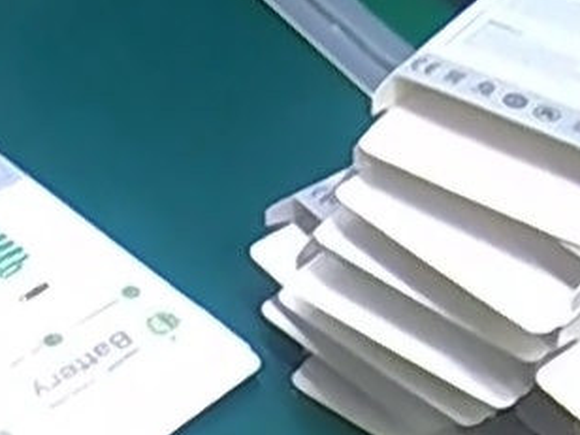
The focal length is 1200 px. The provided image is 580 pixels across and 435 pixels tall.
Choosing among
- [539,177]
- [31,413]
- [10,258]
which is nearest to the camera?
[539,177]

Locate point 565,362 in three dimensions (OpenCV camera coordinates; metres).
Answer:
(0.075, 0.040, 0.330)

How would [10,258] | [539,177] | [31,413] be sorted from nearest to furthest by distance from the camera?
[539,177]
[31,413]
[10,258]

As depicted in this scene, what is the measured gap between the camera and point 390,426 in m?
0.393

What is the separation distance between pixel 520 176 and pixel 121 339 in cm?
14.6

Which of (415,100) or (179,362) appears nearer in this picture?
(415,100)

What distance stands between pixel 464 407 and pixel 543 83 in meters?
0.096

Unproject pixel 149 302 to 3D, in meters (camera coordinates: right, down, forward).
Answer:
(-0.048, 0.029, 0.413)

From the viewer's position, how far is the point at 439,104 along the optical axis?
1.151 feet

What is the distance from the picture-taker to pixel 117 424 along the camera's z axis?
37.6 cm

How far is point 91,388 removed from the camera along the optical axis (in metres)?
0.386

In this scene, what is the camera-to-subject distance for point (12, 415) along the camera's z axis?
0.375 meters

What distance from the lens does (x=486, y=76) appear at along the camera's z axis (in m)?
0.349

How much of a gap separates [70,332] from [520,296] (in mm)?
157

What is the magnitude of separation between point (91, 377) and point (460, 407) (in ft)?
0.397

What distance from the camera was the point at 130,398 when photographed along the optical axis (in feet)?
1.260

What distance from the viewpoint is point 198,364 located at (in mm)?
397

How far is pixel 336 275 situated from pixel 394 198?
3.2cm

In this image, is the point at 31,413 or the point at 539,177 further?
the point at 31,413

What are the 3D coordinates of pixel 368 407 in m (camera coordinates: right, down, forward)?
(0.026, 0.063, 0.399)

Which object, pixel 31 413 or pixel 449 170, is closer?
pixel 449 170

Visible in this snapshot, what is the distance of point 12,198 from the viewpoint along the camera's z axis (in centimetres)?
45.2

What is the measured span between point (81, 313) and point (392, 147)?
12.8 centimetres
